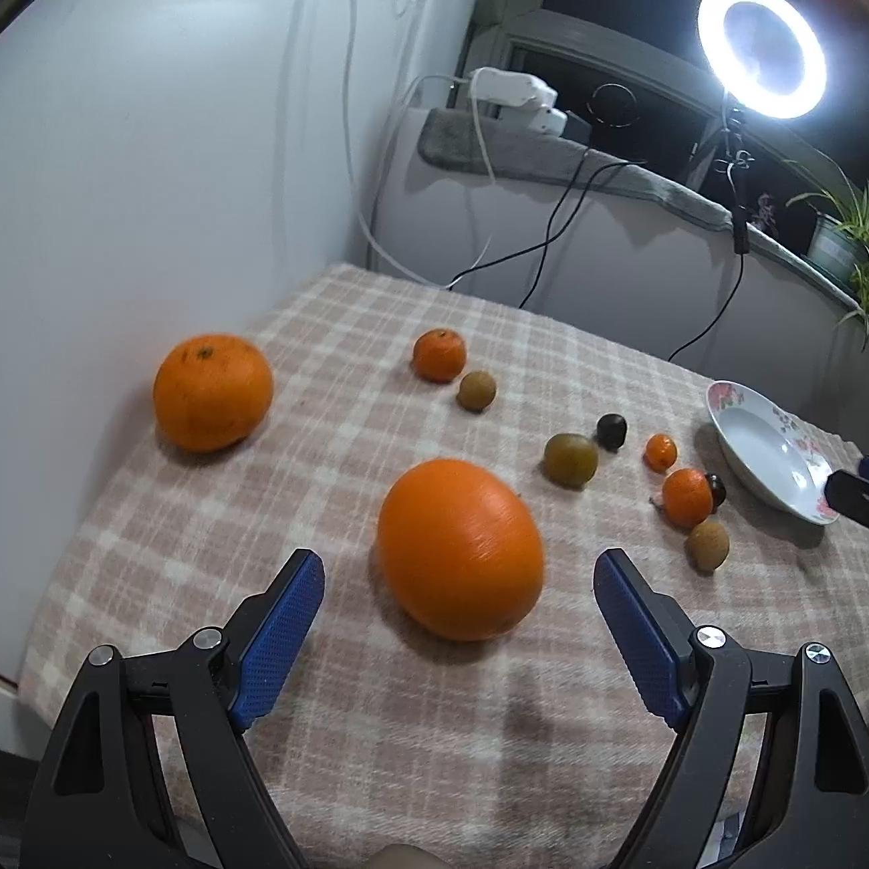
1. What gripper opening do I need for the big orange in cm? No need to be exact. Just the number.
7
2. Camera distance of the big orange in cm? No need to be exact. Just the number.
14
